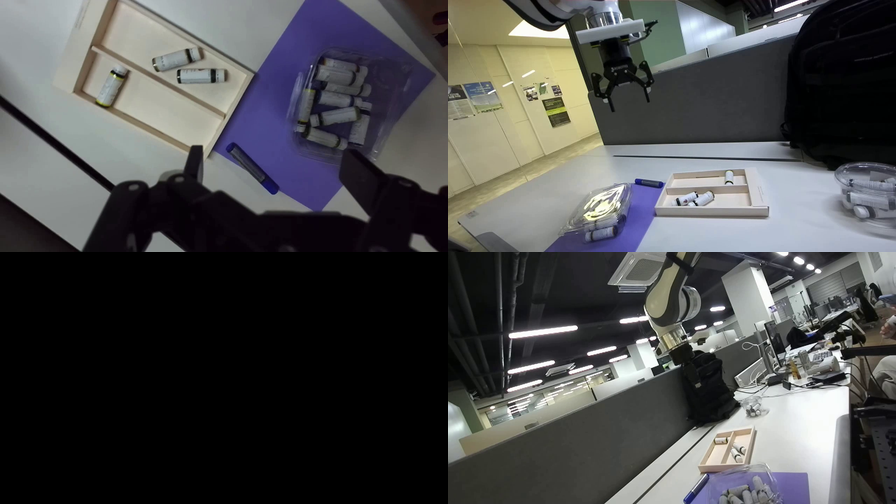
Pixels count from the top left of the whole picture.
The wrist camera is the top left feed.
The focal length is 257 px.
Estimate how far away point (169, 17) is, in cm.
42.2
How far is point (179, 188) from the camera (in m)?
0.109
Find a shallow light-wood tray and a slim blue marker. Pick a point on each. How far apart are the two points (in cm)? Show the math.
Shallow light-wood tray: pixel (161, 112), depth: about 45.8 cm
Slim blue marker: pixel (251, 167), depth: about 46.8 cm
Difference across the image: about 19.1 cm
Depth difference = 46.8 - 45.8 = 1.0 cm
Total distance = sqrt(difference across the image^2 + depth difference^2) = sqrt(19.1^2 + 1.0^2) = 19.1 cm
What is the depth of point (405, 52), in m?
0.433
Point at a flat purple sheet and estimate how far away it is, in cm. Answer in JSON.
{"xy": [268, 115], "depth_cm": 46.1}
